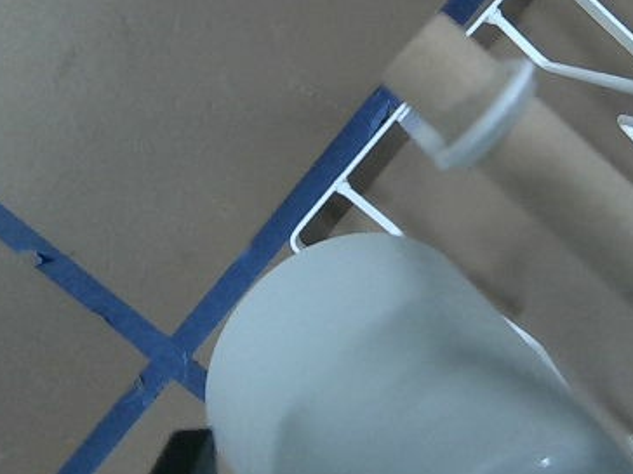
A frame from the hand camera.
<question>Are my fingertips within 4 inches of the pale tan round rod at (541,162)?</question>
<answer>Yes.</answer>
